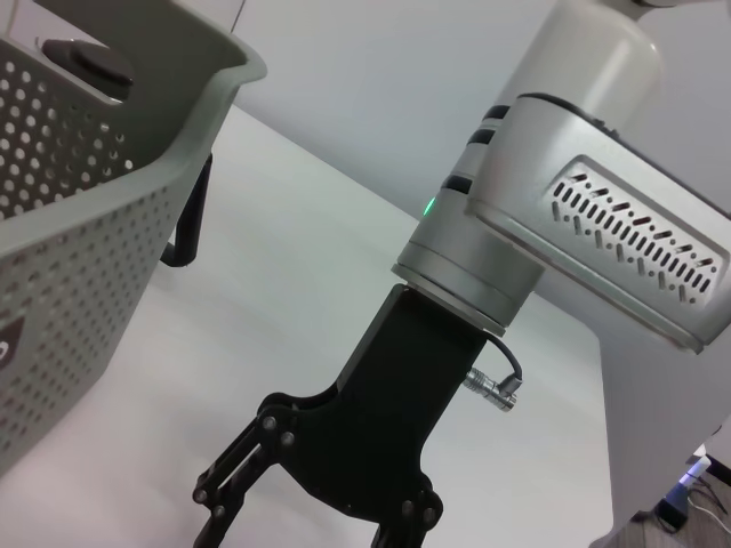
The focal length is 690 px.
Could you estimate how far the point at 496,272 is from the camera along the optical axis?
265 mm

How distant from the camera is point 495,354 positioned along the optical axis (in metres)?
0.652

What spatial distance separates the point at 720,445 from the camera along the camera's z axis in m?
2.473

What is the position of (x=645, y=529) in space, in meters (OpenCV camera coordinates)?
(0.819, 0.714, 2.003)

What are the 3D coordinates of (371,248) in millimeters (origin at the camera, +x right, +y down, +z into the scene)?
(14, -32, 717)

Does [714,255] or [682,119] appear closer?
[714,255]

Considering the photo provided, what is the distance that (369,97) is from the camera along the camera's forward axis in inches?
33.81

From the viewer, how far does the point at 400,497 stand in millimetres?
283

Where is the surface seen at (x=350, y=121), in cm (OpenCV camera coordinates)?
(-1.1, -19.9, 87.6)

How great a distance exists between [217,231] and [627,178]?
40.9 cm

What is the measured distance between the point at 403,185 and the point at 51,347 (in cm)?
67.0

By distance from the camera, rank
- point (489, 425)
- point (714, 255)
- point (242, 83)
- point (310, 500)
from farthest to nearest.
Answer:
point (489, 425) > point (310, 500) > point (242, 83) > point (714, 255)

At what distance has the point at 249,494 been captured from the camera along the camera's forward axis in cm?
36.1

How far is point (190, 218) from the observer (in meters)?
0.446

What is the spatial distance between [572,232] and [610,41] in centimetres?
7.0

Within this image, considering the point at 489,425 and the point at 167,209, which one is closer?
the point at 167,209

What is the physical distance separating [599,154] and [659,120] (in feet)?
2.088

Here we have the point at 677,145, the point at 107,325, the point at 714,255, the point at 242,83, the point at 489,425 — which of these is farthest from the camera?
the point at 677,145

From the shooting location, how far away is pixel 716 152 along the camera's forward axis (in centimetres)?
78.9

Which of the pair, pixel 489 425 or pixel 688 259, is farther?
pixel 489 425

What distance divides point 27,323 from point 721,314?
232mm

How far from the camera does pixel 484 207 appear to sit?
0.781 feet

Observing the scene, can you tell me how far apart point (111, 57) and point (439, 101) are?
48.1cm
